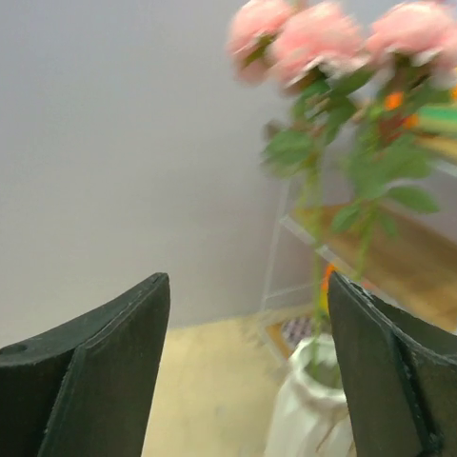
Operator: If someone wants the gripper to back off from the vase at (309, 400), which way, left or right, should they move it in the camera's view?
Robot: left
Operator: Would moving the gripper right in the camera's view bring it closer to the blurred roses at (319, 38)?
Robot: yes
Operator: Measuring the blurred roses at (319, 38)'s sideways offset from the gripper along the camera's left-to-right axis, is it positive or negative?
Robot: positive
